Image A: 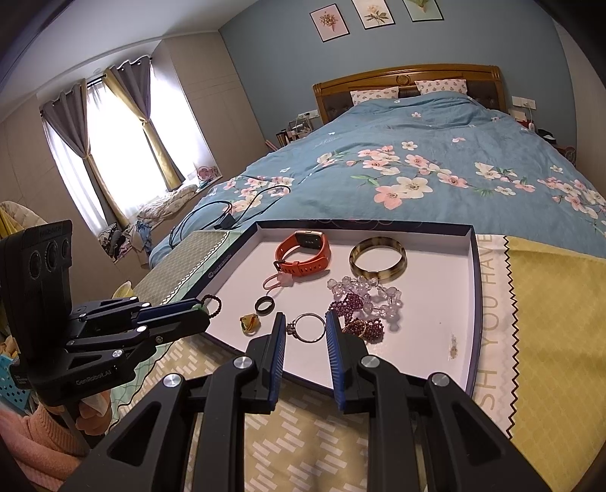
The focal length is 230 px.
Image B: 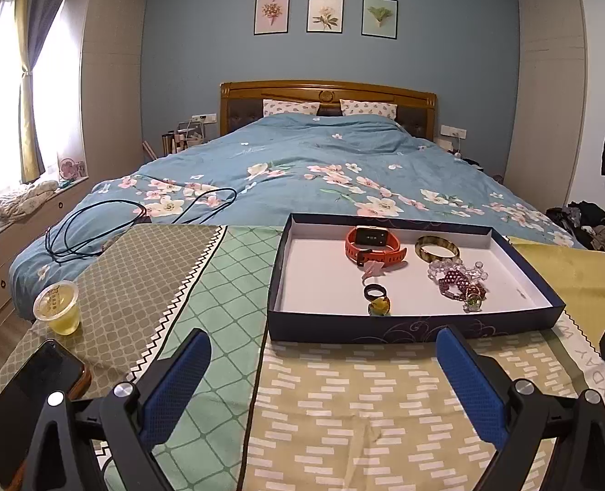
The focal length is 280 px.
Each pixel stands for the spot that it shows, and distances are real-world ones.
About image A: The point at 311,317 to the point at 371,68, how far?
2.31 metres
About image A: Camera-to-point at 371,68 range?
1.50 metres
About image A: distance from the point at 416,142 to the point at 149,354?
0.94 metres
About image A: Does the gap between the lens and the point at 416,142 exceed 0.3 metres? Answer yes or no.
yes
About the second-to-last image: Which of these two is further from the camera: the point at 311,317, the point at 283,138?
the point at 283,138
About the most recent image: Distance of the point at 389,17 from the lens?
1.68 metres
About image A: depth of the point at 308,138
1.38 metres
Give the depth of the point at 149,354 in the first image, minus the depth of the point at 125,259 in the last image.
-0.19 metres
